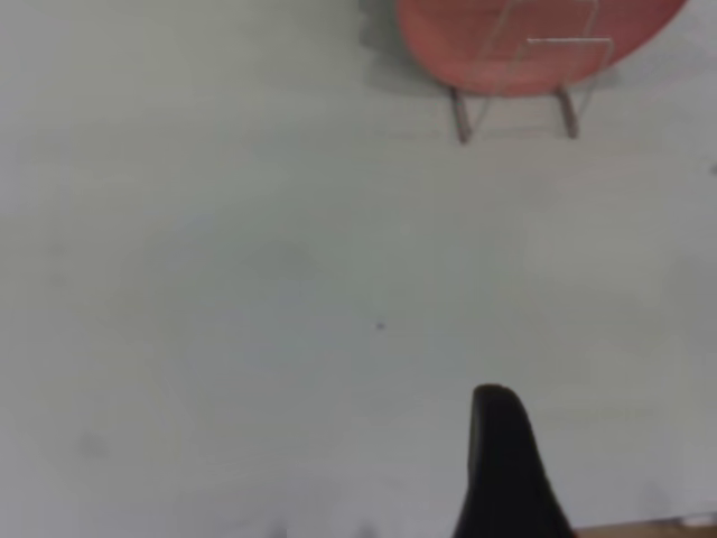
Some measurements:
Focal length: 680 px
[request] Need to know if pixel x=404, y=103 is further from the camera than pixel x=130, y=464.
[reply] Yep
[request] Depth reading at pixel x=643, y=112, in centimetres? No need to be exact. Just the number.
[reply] 48
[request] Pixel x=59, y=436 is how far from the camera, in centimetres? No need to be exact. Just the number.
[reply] 37
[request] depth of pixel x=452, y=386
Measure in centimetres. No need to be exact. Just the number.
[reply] 39
